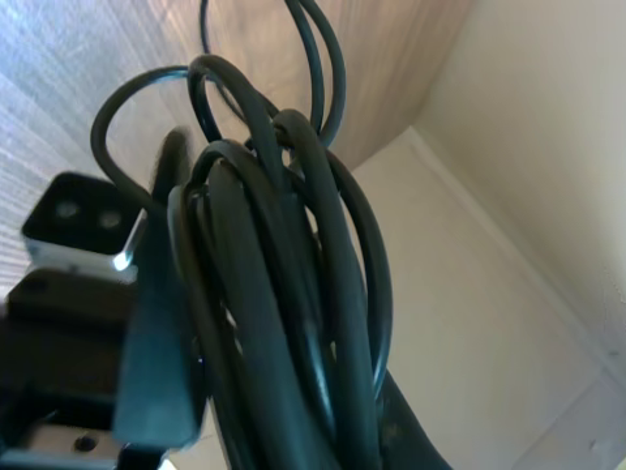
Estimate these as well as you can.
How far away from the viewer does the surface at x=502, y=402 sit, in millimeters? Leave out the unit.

794

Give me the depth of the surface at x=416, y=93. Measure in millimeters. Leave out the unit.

721

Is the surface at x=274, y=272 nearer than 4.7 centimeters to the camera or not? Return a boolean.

false

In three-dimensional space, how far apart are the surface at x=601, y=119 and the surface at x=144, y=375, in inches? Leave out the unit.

23.4

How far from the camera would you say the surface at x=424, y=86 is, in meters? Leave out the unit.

0.712

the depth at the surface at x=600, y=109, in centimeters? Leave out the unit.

49.5

